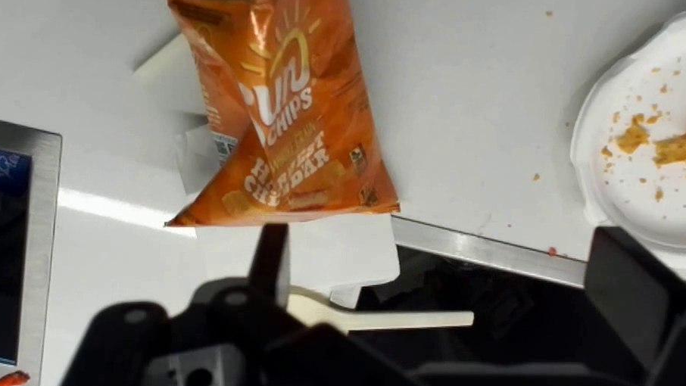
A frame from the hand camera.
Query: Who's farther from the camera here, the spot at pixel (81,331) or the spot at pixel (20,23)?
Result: The spot at pixel (81,331) is the farther one.
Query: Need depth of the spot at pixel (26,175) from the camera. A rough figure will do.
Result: The depth is 35 cm.
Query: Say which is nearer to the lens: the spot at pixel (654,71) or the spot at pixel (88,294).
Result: The spot at pixel (654,71) is in front.
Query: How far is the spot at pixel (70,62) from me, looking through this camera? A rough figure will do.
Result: 32 cm or so.
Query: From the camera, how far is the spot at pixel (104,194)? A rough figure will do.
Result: It's roughly 35 cm from the lens.
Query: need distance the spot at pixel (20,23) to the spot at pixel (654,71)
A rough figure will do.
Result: Estimated: 36 cm.
